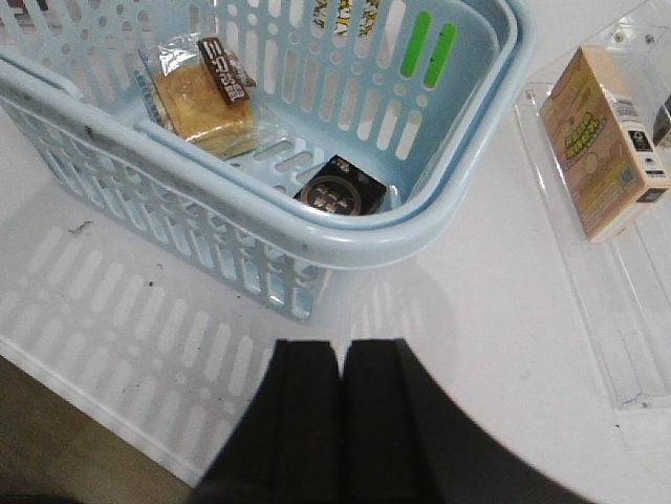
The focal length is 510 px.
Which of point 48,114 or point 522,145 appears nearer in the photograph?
point 48,114

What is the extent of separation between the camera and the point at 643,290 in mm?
439

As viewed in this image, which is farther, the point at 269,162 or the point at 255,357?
the point at 269,162

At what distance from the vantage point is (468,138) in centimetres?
25.0

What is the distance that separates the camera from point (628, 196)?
398 millimetres

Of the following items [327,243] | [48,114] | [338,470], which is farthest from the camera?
[48,114]

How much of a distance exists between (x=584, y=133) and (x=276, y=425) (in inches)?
17.70

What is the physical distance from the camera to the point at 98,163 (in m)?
0.311

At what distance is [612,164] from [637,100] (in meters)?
0.067

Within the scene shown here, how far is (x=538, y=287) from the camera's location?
428mm

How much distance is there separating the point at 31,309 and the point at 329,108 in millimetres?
277

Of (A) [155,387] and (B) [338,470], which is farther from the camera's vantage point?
(A) [155,387]

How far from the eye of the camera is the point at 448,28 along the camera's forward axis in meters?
0.343

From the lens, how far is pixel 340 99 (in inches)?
16.87

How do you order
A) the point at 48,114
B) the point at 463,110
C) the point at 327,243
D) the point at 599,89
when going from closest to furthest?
1. the point at 327,243
2. the point at 48,114
3. the point at 463,110
4. the point at 599,89

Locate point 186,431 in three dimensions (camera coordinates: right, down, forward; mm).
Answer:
(-96, 125, 341)

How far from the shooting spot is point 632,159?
395mm

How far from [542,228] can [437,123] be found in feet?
0.491

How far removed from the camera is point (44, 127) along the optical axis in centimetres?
31.2

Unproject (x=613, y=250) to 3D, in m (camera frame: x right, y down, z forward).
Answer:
(0.246, 0.009, 0.456)

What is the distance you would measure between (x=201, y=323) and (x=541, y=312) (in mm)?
266

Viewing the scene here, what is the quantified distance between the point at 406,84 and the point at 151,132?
22.0cm

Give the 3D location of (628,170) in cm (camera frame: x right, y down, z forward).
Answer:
(22.6, -5.3, 39.8)
